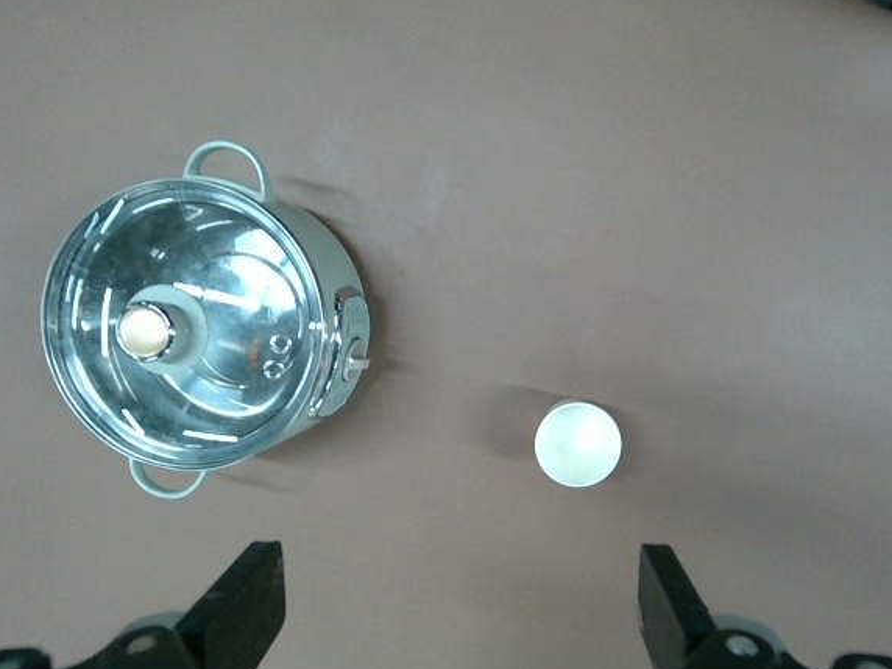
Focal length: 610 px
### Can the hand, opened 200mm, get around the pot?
no

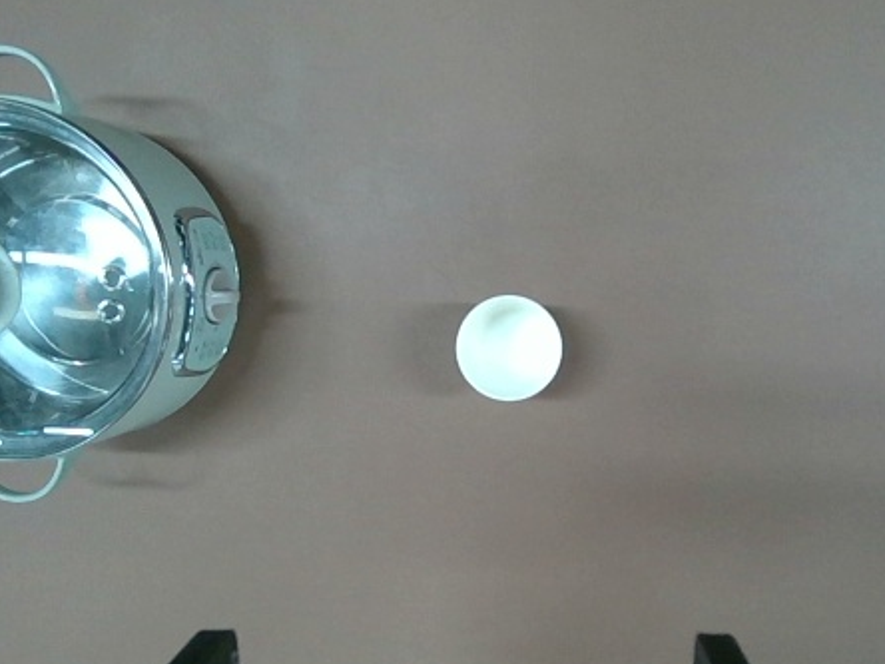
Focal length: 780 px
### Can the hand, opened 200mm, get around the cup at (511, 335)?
yes

